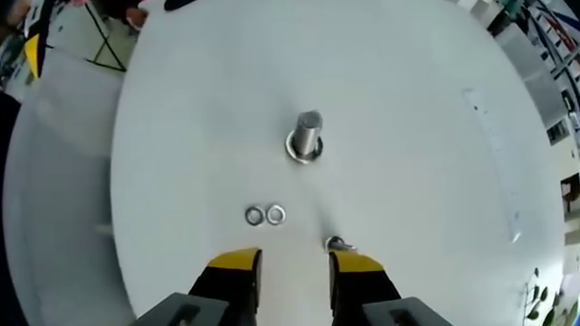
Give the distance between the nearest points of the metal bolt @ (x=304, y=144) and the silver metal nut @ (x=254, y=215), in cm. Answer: 6
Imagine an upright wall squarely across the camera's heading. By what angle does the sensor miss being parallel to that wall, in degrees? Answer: 72
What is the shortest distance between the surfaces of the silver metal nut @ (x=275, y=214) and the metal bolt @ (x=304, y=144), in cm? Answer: 4
